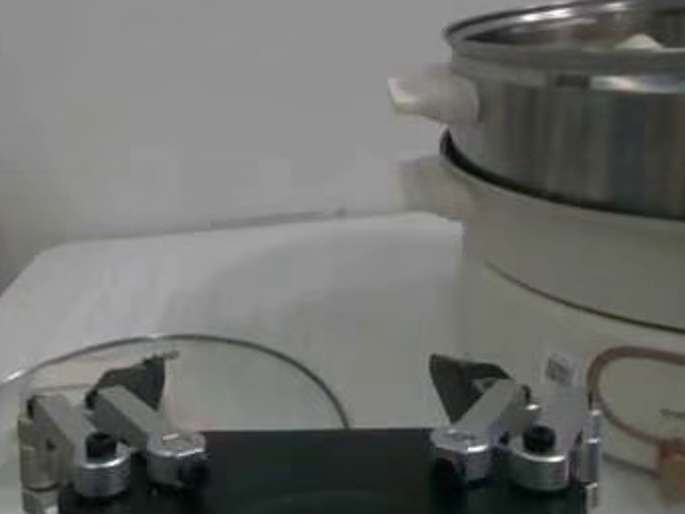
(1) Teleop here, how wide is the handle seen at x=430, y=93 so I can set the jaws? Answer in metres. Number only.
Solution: 0.048
